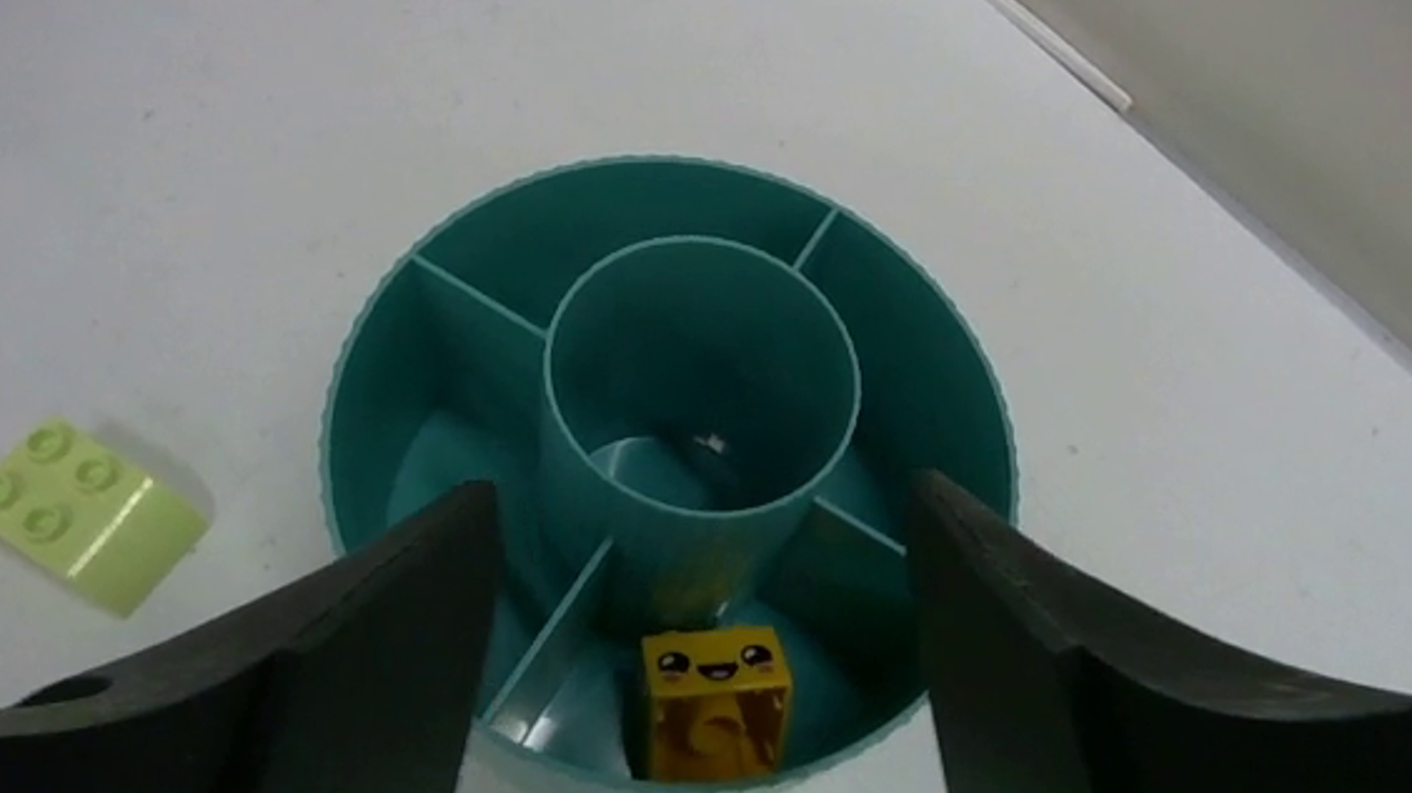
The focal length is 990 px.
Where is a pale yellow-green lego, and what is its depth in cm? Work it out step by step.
Location: (63, 501)
Edge pixels: (6, 459), (169, 571)
Size in the image = sqrt((169 - 6)**2 + (571 - 459)**2) = 198 px
Physical size ~ 5.1 cm
Depth = focal length * physical size / size in the image = 990 * 5.1 / 198 = 25.5 cm
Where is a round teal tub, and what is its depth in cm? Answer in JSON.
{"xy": [697, 376], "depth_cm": 25.2}
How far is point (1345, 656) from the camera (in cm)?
31.5
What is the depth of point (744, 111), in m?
0.390
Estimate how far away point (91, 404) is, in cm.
28.9
